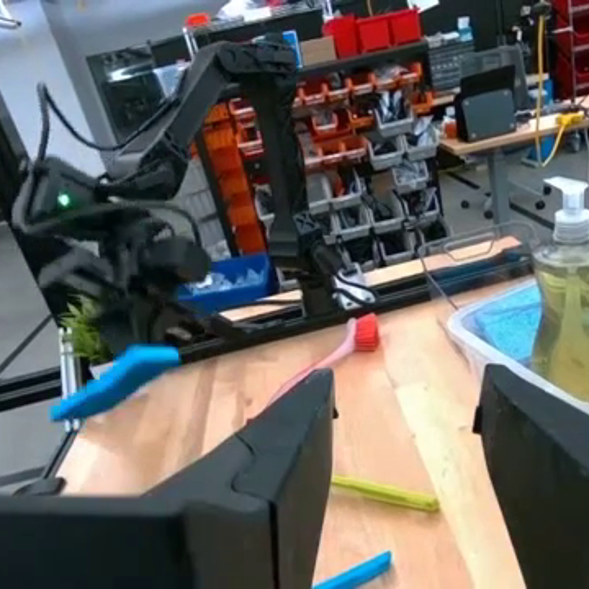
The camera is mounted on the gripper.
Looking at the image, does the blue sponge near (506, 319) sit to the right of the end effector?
yep
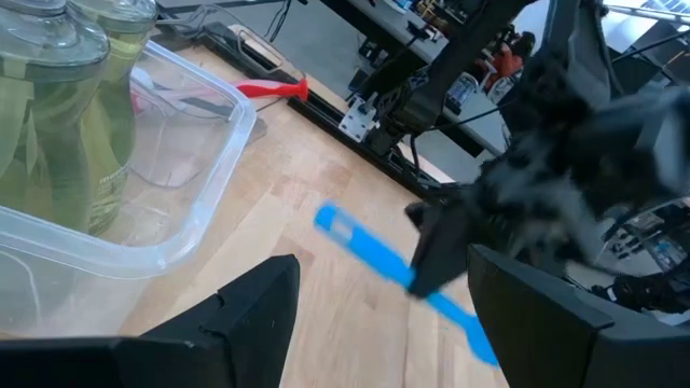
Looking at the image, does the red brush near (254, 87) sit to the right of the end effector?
nope
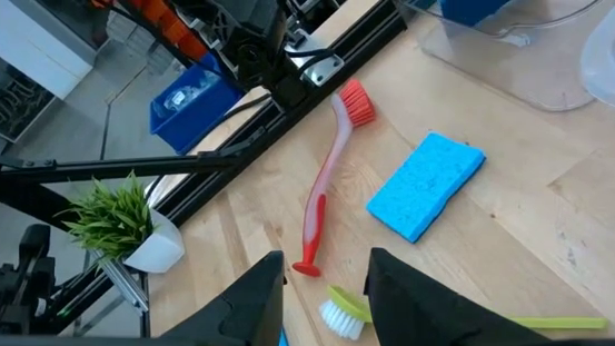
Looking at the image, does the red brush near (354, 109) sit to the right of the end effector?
yep
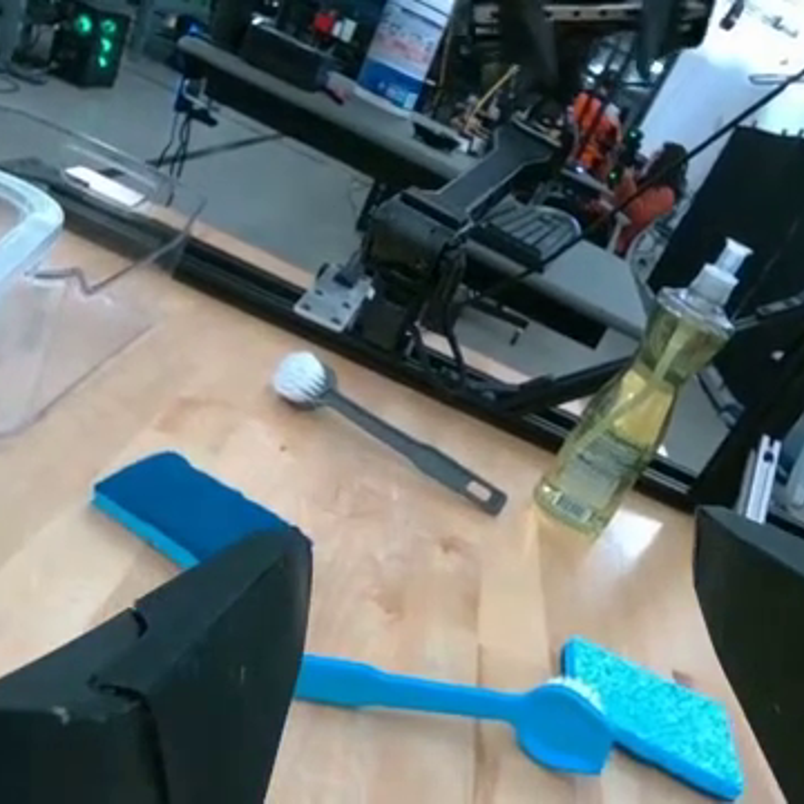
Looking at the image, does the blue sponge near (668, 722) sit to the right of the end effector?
yep
